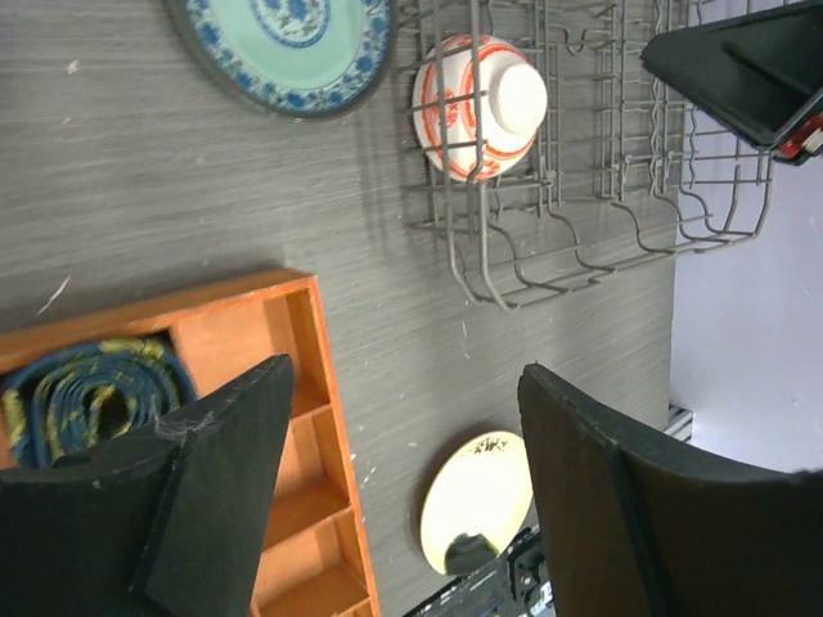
Along the approach direction, how far must the gripper still advance to reach the bowl at pixel (x=512, y=108), in cm?
25.6 centimeters.

The small round teal patterned plate at pixel (x=301, y=58): how far in front of the fingers, along the direction the hand points, in cm?
25.6 centimeters.

How far left or right of the fingertips is the small round teal patterned plate at pixel (x=301, y=58), in cm?
7.2 centimeters to the left.

Which direction, left or right, aligns the end effector with the bowl at pixel (x=512, y=108)?
Right.

